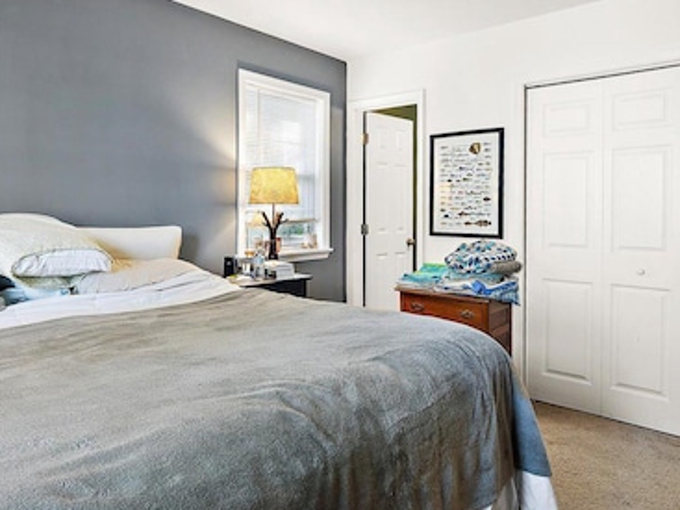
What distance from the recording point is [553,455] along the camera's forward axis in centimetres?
288

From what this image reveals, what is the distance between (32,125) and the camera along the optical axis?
2811 millimetres

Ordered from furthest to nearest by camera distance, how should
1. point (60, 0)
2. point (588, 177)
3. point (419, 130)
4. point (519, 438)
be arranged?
1. point (419, 130)
2. point (588, 177)
3. point (60, 0)
4. point (519, 438)

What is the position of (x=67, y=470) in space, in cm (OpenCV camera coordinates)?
(-40, 31, 81)

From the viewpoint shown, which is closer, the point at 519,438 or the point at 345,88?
the point at 519,438

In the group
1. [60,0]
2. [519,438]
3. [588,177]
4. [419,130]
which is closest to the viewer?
[519,438]

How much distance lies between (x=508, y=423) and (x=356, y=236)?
302 centimetres

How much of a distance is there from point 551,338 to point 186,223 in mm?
2498

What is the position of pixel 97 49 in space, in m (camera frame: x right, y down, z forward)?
(-1.34, -1.14, 3.05)

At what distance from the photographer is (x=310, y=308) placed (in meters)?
2.13

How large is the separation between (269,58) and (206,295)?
7.33ft

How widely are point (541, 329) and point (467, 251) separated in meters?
0.91

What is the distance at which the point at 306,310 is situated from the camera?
6.89ft

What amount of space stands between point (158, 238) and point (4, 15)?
1327 mm

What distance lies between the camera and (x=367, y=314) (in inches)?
79.4

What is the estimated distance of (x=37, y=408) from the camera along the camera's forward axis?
1.04 metres

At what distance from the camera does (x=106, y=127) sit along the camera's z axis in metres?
3.11

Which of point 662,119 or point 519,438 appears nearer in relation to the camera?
point 519,438

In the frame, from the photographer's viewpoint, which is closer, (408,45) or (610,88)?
(610,88)

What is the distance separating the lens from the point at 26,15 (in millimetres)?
2768

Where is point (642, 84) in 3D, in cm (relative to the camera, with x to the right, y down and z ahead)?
(179, -101, 323)

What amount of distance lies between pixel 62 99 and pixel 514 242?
288 centimetres

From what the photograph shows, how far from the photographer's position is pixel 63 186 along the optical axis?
9.66 feet
